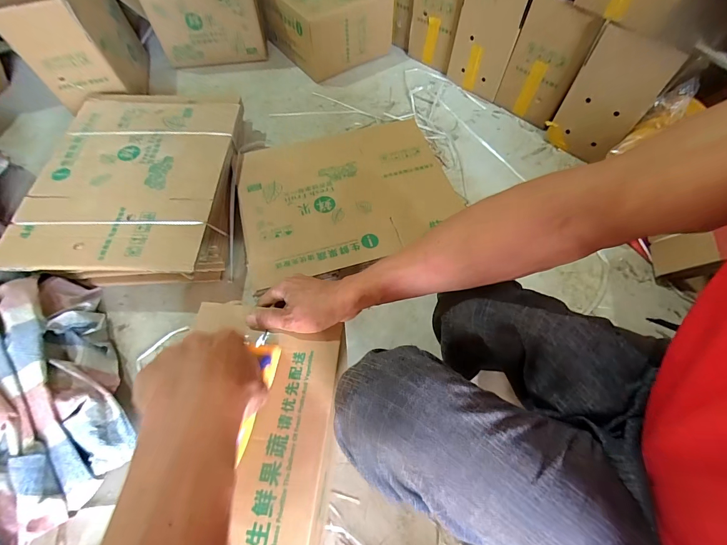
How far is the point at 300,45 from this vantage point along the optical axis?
120.5 cm

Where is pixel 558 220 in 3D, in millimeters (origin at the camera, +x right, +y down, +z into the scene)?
(170, -45, 303)

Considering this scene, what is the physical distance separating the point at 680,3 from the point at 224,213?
1.118 meters

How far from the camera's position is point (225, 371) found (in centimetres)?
24.1

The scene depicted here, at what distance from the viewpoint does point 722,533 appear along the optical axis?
0.201 m

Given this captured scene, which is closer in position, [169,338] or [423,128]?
[169,338]

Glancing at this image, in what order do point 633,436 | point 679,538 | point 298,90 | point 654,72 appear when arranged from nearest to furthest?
point 679,538
point 633,436
point 654,72
point 298,90

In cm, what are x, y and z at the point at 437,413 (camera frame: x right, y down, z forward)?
(5.4, 10.3, 25.4)

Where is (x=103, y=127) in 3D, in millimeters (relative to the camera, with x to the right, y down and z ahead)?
(-686, -383, 917)

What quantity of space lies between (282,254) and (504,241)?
55.9 cm

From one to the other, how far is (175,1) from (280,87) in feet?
1.248

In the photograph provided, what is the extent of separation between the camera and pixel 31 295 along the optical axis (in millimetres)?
673

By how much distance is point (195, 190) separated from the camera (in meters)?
0.803

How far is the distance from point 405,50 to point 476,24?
351 mm

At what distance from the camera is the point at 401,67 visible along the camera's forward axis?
4.295 ft

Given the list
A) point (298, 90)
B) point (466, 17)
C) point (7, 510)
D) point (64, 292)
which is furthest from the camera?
point (298, 90)

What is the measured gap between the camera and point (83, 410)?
59.2 centimetres

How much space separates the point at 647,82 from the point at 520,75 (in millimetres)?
332

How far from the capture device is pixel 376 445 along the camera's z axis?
248 millimetres

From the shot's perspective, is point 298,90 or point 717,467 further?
point 298,90

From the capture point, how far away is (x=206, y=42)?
3.949ft

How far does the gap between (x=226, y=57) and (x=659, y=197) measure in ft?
4.649

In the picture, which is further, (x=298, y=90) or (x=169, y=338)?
(x=298, y=90)
